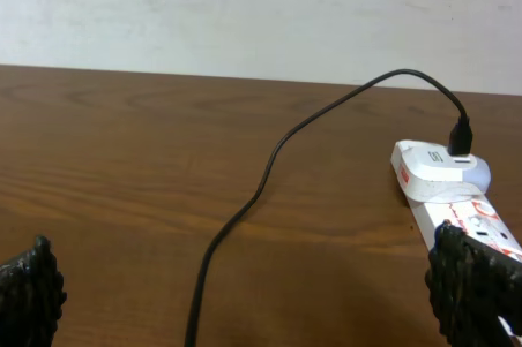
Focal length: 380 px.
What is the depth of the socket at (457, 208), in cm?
33.9
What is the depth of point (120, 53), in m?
0.63
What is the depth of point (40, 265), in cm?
8.8
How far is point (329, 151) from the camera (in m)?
0.44
